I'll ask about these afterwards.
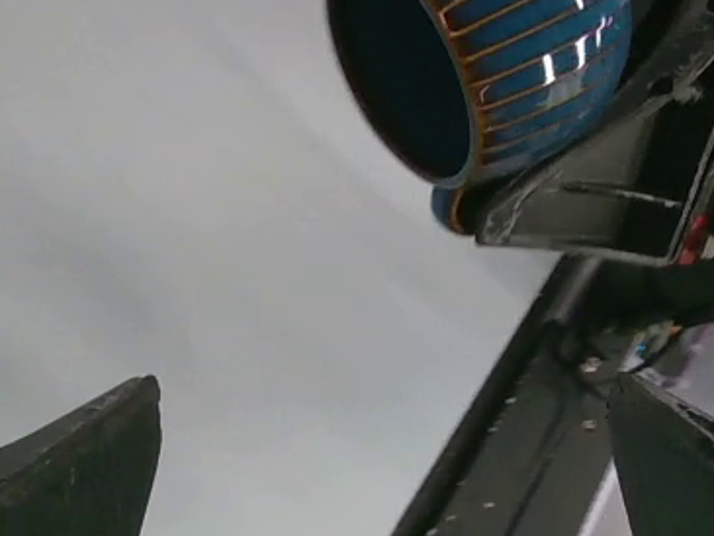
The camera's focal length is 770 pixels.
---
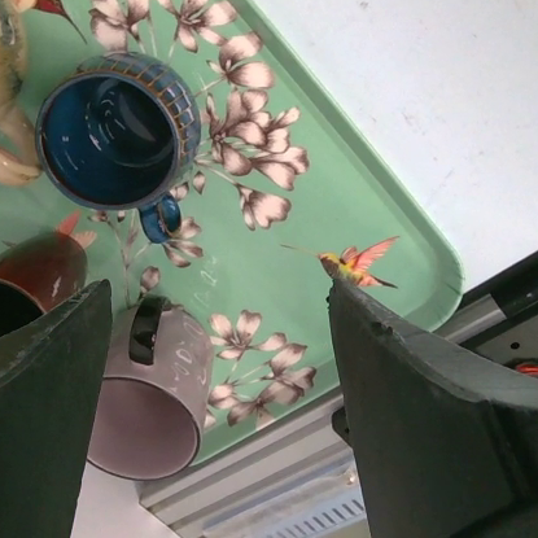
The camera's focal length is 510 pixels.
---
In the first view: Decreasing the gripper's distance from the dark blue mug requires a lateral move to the right.
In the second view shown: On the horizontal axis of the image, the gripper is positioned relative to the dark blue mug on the right.
